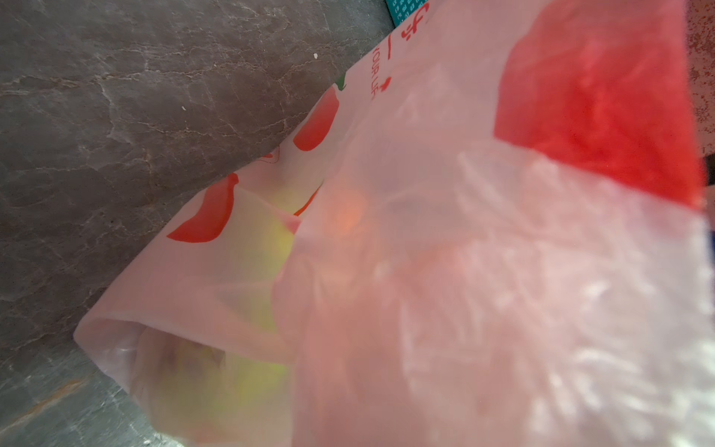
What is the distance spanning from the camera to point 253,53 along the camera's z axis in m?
0.26

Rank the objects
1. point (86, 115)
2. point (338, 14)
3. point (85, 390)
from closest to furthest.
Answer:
point (85, 390)
point (86, 115)
point (338, 14)

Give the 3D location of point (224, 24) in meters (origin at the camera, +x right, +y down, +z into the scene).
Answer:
(-0.131, -0.184, 0.246)

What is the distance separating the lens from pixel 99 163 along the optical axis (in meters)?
0.17

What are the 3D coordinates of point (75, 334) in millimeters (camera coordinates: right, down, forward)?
(-167, 62, 148)

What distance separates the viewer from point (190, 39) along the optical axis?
22.5 cm

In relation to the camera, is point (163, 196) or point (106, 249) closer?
point (106, 249)

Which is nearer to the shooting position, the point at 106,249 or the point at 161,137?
the point at 106,249

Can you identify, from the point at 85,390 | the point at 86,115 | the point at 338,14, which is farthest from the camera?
the point at 338,14

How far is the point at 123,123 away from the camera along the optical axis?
186 millimetres

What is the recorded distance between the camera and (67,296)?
154mm

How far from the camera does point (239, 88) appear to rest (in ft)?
0.80

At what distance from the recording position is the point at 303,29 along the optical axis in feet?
1.00

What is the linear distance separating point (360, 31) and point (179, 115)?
28.1 cm

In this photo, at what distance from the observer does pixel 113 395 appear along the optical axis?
15.8 cm

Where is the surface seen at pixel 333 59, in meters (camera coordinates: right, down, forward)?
(-0.031, -0.199, 0.325)

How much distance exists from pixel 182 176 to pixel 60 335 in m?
0.12

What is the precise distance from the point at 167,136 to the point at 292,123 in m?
0.11

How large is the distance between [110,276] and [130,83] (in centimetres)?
13.8

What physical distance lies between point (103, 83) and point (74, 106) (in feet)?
0.08

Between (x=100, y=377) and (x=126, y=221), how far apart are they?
9.3 cm

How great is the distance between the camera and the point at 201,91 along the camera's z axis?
0.727 ft

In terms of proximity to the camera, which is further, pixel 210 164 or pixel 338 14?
pixel 338 14
